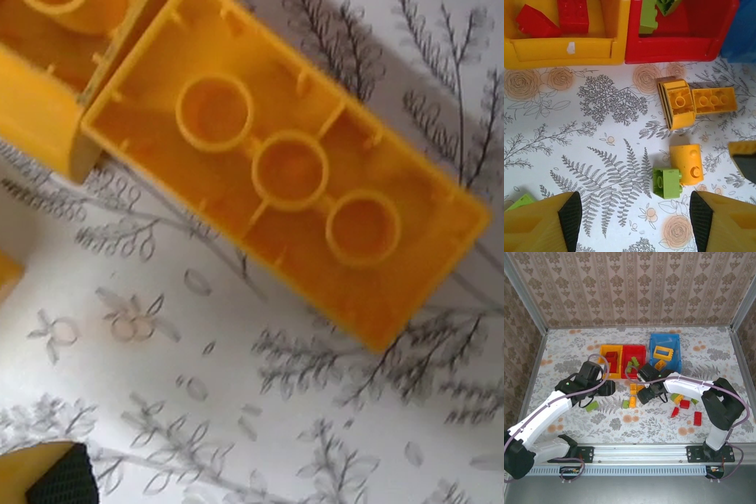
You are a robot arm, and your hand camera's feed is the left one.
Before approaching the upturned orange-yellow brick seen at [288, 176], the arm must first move 1 cm left and 4 cm up.
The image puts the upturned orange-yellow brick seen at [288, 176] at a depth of 10 cm.
